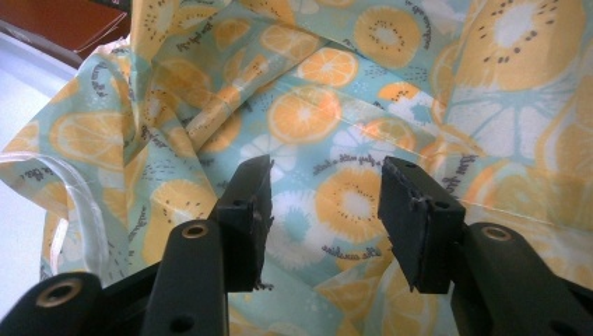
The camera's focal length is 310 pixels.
(1) Find a fruit-print bag. Give the pixel, then the depth in cm. Return JSON.
Solution: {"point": [350, 126], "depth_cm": 20.9}
(2) Give the depth of the surface at (459, 223) relative to the camera. In cm, please. Return JSON.
Solution: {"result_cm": 6.9}
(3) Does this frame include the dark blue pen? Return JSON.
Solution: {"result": false}
